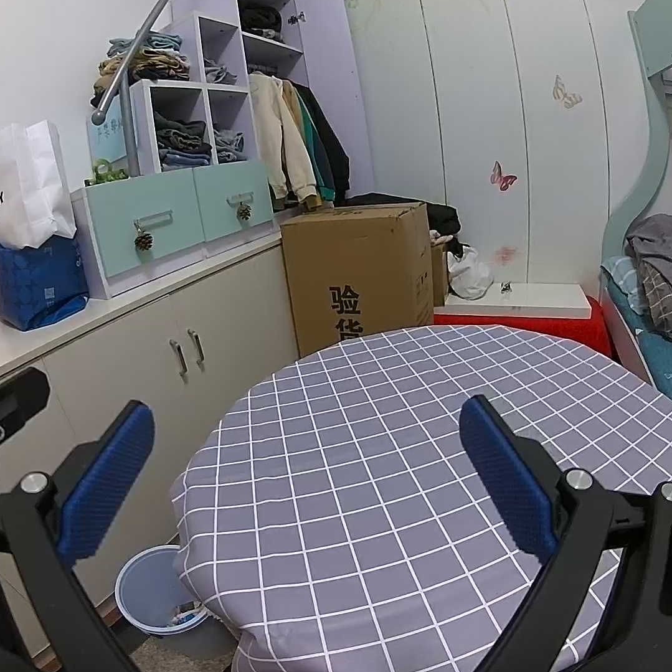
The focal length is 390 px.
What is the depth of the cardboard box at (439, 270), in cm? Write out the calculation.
True size ≈ 25.3 cm
Opposite edges: (438, 245), (442, 306)
Size in the image = √((442 - 438)² + (306 - 245)²) = 61 px
Depth = focal length × true size / size in the image = 390 × 25.3 / 61 = 161.8 cm
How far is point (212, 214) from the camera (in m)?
1.194
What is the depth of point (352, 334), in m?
1.314
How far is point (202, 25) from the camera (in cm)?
113.0
